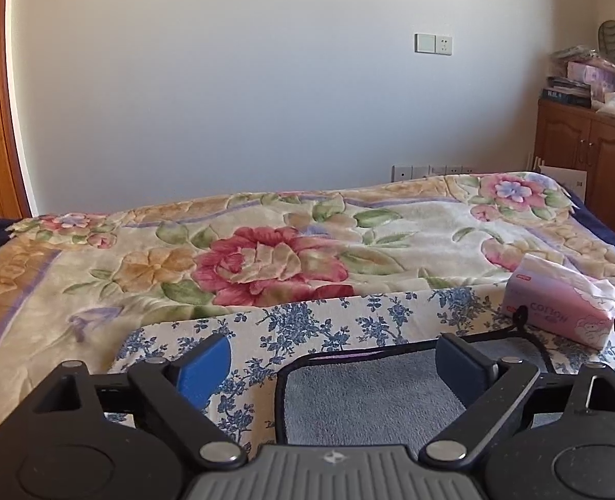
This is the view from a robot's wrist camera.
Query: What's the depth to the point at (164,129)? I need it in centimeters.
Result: That's 149.4 centimeters.
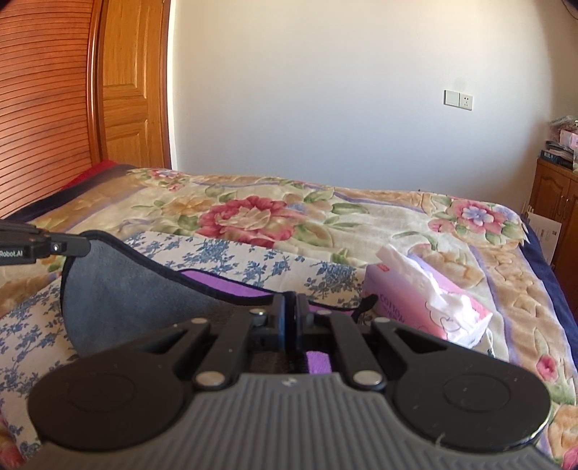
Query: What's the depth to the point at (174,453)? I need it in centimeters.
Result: That's 3.2 centimeters.
